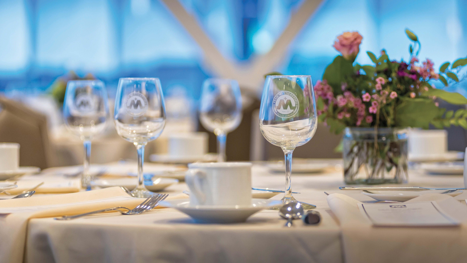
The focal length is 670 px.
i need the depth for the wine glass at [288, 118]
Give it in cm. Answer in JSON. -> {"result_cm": 102.6}
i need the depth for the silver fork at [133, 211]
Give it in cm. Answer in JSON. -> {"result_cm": 96.1}
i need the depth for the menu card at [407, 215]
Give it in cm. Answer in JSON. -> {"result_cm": 88.3}
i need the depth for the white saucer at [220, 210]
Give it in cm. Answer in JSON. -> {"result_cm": 84.2}
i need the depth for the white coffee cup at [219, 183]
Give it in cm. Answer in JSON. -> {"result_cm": 89.1}
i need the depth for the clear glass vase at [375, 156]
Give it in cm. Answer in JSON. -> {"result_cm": 135.4}
